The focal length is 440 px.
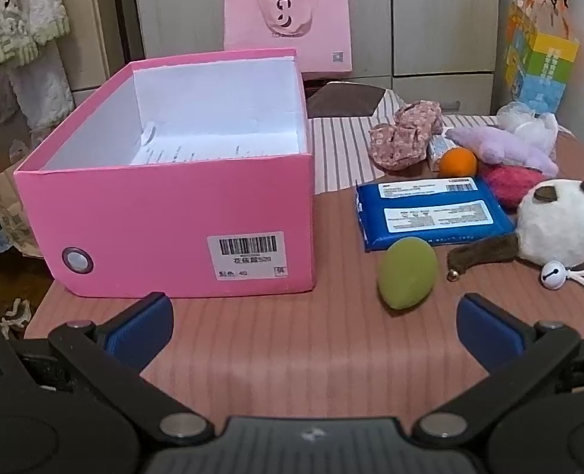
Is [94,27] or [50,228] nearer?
[50,228]

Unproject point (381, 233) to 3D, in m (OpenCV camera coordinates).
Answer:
(0.071, -0.003, 0.349)

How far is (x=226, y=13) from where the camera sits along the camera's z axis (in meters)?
0.99

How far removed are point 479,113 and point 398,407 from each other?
1290 millimetres

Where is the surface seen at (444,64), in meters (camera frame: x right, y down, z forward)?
(0.455, -0.509, 1.196)

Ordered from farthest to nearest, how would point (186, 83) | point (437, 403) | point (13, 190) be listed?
1. point (13, 190)
2. point (186, 83)
3. point (437, 403)

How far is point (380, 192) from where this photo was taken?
0.39m

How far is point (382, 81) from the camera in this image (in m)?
1.22

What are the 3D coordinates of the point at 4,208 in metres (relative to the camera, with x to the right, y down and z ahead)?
(-0.812, -0.061, 1.062)

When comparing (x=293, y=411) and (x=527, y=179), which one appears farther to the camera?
(x=527, y=179)

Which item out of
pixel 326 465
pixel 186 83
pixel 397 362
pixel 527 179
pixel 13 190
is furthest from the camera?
pixel 13 190

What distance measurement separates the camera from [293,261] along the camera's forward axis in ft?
0.97

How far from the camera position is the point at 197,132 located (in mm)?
532

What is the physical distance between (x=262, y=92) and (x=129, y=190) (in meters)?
0.29

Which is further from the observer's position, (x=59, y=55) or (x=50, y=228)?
(x=59, y=55)

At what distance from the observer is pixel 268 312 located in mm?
304

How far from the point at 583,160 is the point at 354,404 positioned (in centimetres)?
43.3

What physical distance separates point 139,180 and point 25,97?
3.923ft

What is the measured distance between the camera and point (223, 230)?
0.28m

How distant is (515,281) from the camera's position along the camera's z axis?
12.10 inches

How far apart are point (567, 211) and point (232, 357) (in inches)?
10.10

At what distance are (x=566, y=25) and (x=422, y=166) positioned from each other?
67.0 centimetres

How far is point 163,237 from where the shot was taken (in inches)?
11.08
